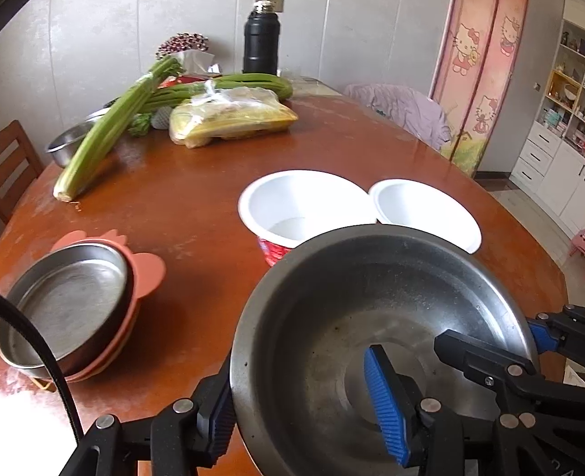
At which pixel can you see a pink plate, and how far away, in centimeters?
[150,271], 18.7 centimeters

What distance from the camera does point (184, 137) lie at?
395mm

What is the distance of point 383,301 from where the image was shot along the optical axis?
149 mm

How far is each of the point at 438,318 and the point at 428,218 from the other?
15.5 centimetres

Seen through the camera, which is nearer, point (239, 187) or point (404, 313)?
point (404, 313)

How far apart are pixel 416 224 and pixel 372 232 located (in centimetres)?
17.0

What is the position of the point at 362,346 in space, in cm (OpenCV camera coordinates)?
(3.7, 5.7, 13.6)

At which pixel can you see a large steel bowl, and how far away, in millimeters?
(357, 307), 147 millimeters

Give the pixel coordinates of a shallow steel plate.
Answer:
(64,299)

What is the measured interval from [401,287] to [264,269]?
12.5cm

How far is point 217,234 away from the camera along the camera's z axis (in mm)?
269

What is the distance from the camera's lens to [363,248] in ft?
0.45

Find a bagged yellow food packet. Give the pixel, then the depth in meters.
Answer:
[231, 117], 0.417 meters

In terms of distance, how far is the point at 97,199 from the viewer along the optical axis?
0.33 m

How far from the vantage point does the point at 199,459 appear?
0.06 m

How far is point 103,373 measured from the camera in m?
0.15

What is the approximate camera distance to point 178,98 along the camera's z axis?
0.50 metres

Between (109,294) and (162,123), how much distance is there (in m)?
0.43

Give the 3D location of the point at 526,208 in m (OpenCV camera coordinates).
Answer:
(2.248, -0.393, 1.981)

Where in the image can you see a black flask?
(260,40)

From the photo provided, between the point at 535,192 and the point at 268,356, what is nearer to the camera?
the point at 268,356

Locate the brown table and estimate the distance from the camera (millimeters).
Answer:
(186,208), 302 millimeters

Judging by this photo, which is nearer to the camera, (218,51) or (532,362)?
(532,362)
